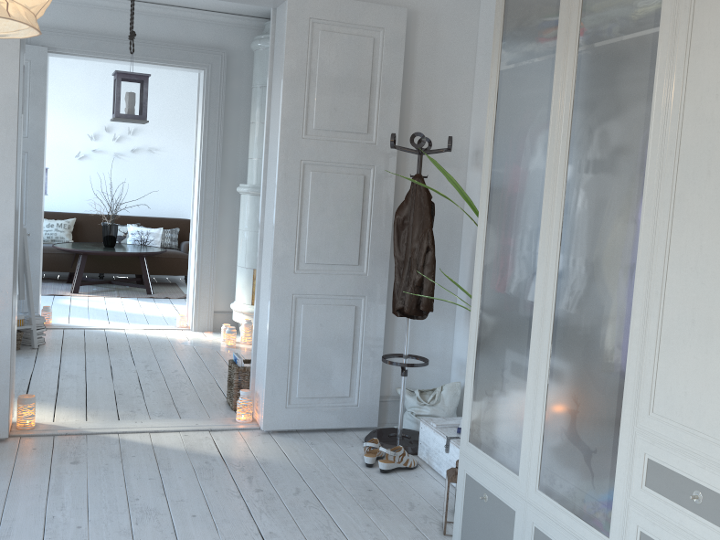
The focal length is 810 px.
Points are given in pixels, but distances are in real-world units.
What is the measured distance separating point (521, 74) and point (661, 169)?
12.0ft

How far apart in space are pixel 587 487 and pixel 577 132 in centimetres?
205

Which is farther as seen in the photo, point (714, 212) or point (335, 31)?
point (335, 31)

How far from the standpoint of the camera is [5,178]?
383cm

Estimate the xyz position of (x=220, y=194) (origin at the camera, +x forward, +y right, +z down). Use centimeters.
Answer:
(727, -125, -68)

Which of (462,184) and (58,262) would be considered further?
(58,262)

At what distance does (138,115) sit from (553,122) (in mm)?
3579

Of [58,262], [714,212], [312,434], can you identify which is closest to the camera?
[714,212]

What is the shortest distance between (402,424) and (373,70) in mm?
1913

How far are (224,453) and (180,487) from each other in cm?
50

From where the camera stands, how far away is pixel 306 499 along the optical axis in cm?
351

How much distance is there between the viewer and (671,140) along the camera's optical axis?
200 centimetres

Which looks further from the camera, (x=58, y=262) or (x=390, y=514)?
(x=58, y=262)

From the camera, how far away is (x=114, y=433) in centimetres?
422

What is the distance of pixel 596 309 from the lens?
4.35 metres

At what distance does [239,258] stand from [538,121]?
9.72 feet

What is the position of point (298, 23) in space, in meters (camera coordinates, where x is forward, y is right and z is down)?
(4.20, -0.32, -1.28)

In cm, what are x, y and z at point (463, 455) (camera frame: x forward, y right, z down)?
(300, 38, 69)

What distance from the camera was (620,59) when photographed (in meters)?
4.70

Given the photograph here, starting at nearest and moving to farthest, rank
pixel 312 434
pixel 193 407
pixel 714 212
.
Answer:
pixel 714 212 → pixel 312 434 → pixel 193 407

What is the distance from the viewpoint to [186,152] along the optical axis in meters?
11.0

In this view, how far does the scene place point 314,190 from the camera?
4.33 metres

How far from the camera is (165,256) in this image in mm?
10140
